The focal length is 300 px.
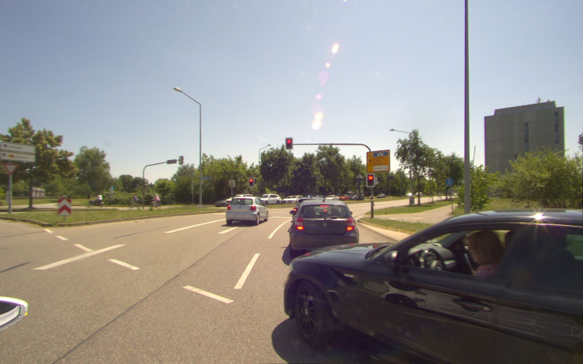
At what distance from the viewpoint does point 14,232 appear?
11216 millimetres

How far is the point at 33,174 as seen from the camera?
3609 cm

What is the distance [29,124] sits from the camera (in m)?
36.1

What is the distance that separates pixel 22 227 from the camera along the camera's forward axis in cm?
1296

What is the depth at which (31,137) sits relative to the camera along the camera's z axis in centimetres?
3329

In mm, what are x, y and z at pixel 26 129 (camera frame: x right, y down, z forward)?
(-31686, -6727, 35622)

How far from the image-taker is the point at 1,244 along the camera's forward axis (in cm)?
871

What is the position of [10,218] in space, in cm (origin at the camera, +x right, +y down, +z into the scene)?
(-1552, 164, 1647)

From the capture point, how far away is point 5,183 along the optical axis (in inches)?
1688

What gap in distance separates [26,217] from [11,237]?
717cm

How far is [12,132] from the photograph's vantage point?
3387cm

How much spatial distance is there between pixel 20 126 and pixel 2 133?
5.99 ft

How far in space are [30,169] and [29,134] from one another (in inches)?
165

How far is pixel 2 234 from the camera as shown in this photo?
35.1ft

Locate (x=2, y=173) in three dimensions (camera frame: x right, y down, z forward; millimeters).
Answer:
(-33832, -1523, 34901)
